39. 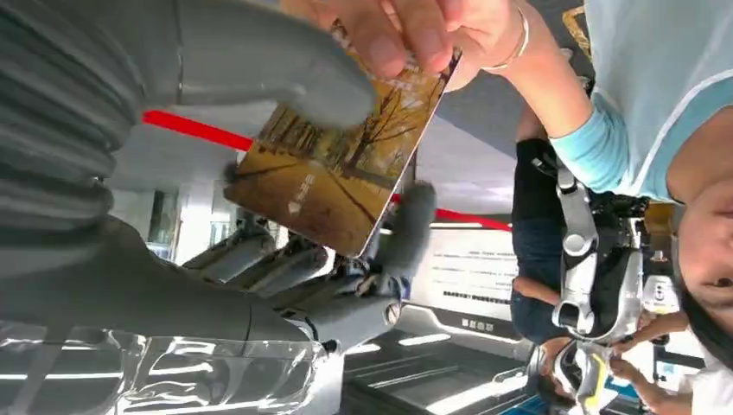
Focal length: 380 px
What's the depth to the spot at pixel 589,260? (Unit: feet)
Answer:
4.9
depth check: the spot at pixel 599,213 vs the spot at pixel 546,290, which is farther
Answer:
spot at pixel 546,290
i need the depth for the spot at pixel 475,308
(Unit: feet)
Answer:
20.4
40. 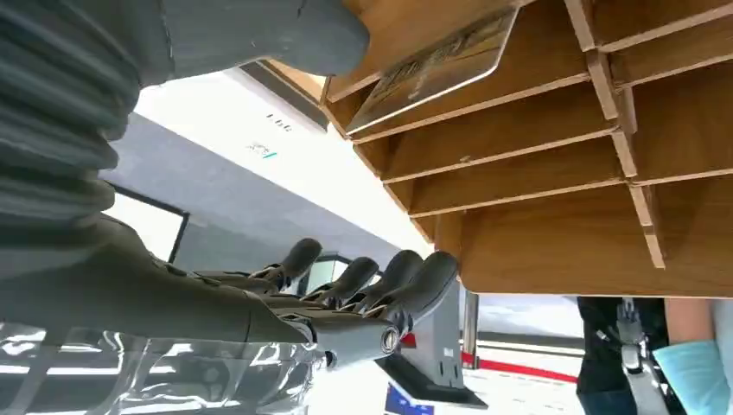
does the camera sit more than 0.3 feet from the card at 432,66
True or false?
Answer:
true
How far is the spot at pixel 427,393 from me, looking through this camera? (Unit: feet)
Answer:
4.2
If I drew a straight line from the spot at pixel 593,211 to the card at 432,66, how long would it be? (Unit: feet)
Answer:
0.4
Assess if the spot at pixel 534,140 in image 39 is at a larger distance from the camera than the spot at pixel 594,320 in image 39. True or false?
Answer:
true
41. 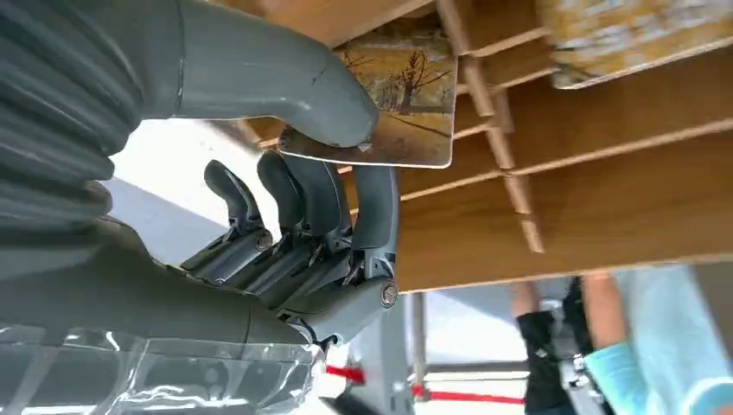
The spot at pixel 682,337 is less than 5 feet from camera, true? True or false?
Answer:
true
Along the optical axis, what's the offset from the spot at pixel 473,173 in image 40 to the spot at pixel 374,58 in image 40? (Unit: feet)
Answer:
-0.1
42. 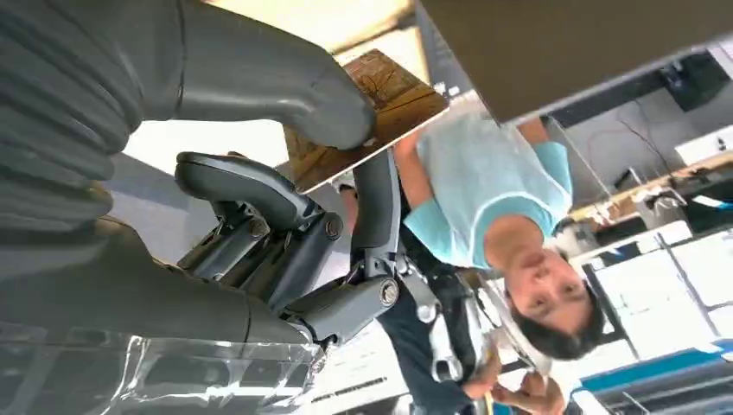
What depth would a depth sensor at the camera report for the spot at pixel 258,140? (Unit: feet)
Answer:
1.9
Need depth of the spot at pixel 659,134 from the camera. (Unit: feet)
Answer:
8.1
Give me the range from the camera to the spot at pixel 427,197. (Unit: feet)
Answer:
3.3
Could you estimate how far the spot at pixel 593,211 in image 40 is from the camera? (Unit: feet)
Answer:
0.6
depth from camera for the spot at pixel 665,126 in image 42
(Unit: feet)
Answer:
8.1
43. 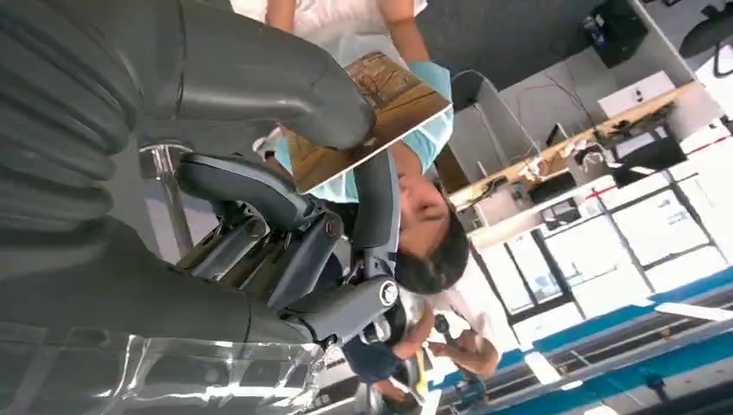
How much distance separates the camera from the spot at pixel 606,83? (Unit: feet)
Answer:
8.1
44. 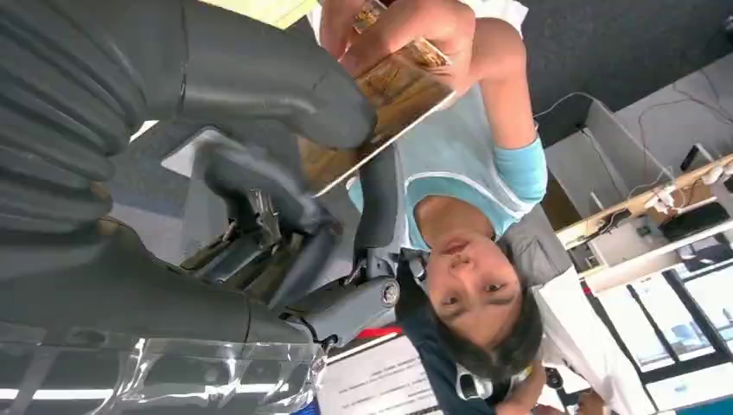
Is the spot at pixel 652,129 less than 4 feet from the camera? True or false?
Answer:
false
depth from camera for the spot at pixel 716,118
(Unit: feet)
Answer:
7.0
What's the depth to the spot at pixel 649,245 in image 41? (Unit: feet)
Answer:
0.6
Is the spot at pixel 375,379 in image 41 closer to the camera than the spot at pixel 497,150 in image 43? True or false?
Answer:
true
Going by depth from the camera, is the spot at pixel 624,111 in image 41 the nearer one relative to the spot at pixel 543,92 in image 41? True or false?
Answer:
true
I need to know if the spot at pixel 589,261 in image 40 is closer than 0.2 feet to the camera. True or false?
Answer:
false
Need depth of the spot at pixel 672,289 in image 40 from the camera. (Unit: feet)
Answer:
0.5
